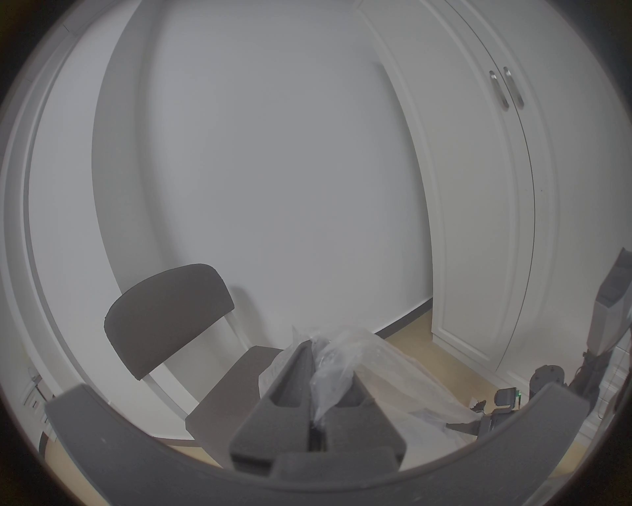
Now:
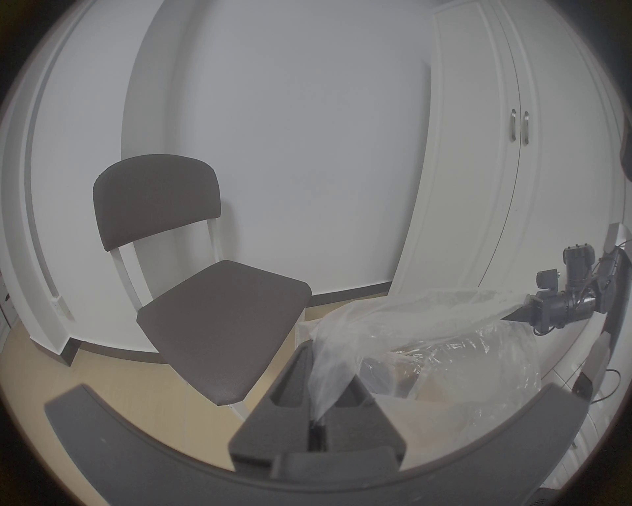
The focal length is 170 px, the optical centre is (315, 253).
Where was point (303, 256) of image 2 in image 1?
[332, 312]
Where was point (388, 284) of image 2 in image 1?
[430, 301]
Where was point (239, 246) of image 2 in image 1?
[265, 324]
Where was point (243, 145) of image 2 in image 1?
[233, 230]
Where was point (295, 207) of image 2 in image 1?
[306, 269]
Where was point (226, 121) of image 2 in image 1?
[208, 212]
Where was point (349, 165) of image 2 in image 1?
[345, 205]
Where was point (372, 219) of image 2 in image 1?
[390, 247]
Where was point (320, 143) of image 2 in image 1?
[306, 196]
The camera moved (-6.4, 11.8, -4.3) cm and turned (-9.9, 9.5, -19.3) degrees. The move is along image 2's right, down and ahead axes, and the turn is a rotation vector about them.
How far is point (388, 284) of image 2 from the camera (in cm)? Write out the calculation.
Match in image 1: (430, 301)
Lens distortion: too large to triangulate
Depth ≈ 122.1 cm
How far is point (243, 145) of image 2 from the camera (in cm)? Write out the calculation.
Match in image 1: (233, 230)
Lens distortion: too large to triangulate
Depth ≈ 57.2 cm
